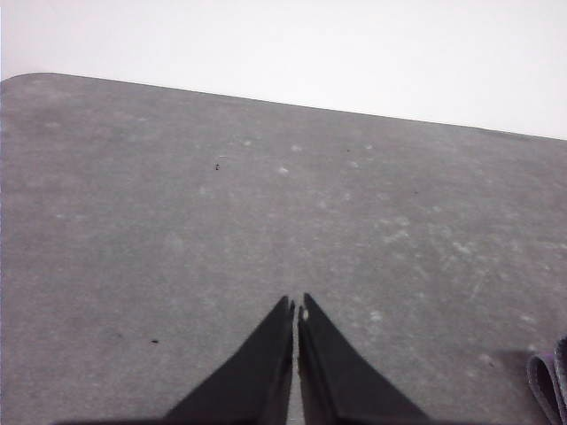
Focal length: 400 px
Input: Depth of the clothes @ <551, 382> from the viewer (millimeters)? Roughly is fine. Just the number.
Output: 250
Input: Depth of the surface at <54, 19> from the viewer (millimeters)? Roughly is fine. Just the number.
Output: 616
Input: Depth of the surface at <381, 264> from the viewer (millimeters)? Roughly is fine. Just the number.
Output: 351
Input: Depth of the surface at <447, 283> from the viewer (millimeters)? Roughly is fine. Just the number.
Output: 341
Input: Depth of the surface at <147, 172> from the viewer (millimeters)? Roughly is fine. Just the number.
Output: 428
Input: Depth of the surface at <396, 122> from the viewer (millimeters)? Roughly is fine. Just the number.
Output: 703
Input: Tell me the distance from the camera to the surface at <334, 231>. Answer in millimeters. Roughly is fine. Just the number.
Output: 385
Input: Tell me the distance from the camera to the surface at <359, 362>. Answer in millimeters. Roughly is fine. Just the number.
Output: 86
